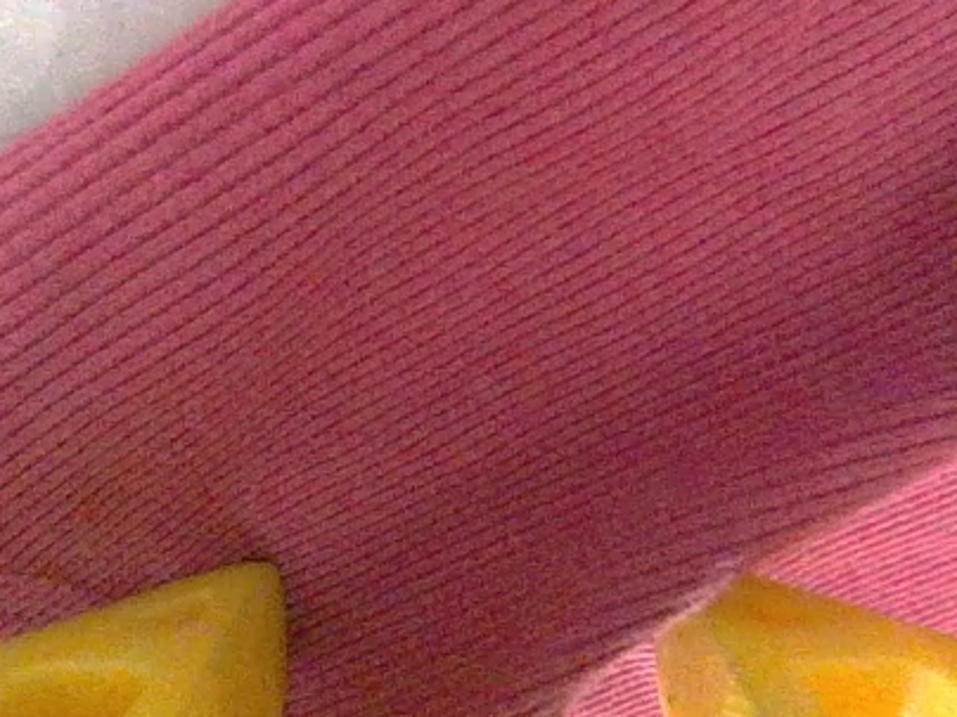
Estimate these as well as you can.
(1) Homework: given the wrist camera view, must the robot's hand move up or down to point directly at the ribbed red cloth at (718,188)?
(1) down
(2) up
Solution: 2
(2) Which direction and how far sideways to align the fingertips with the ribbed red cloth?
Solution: right: 0.020 m
